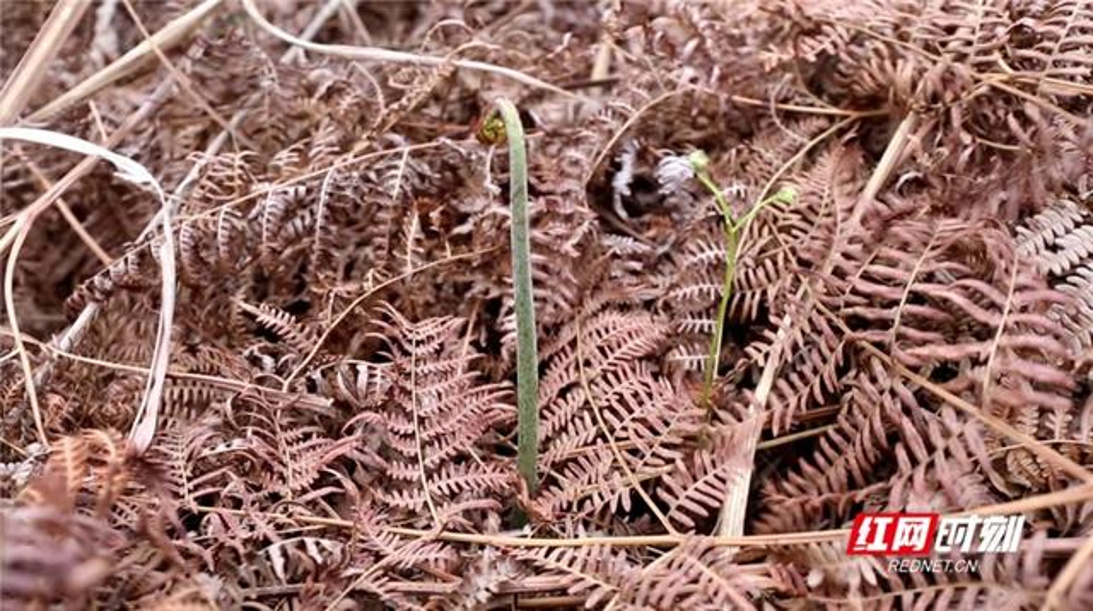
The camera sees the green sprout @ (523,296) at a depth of 76.3 cm.
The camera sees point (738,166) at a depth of 93.1 cm.
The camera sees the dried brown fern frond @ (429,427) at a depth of 80.3 cm.
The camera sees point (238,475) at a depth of 79.4 cm.
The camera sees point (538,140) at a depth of 96.0 cm.
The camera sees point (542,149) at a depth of 95.9 cm.
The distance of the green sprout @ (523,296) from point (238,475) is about 17.0 cm.
